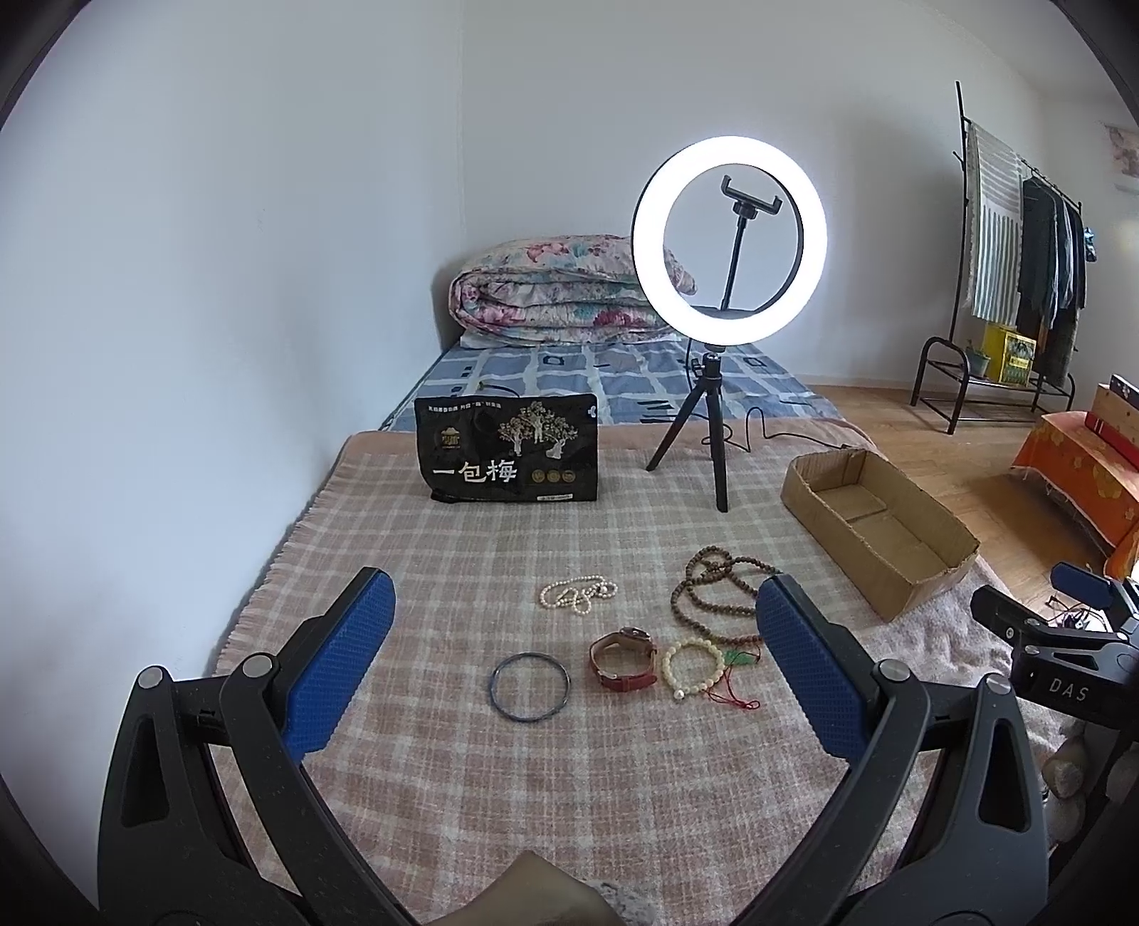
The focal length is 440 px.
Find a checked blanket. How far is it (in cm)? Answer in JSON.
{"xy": [570, 784], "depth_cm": 25.7}
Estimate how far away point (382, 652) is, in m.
0.359
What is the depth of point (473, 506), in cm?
57.3
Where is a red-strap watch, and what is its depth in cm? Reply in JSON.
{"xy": [623, 659], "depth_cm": 36.0}
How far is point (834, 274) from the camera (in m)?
1.632
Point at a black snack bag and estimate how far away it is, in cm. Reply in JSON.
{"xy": [510, 449], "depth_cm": 55.7}
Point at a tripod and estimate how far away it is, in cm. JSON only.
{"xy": [720, 428], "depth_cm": 55.5}
